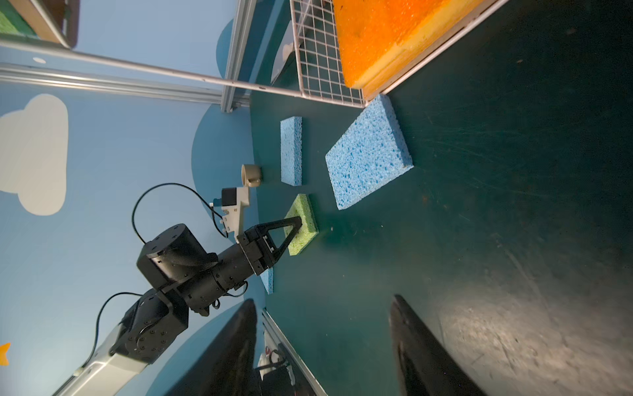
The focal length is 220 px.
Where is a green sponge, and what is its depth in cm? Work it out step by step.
Position in the image: (300, 209)
Edge pixels: (299, 194), (303, 247)
Apparent size = √((303 - 299)² + (247 - 194)²) = 53 px
Physical size ≈ 8.8 cm
Distance from the camera = focal length · physical size / apparent size = 220 · 8.8 / 53 = 36.5 cm
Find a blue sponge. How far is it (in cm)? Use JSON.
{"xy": [368, 158], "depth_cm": 23.5}
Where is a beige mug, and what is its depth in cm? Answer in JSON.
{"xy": [251, 171], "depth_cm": 67.9}
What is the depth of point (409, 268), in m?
0.211
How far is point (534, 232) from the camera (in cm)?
13.0
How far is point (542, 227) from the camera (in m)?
0.127
